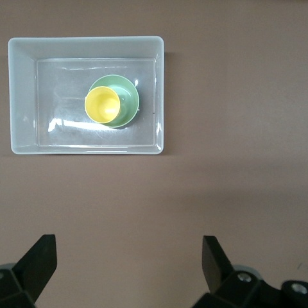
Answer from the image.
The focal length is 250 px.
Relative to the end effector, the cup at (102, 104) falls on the left.
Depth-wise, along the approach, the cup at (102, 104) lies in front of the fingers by 0.394 m.
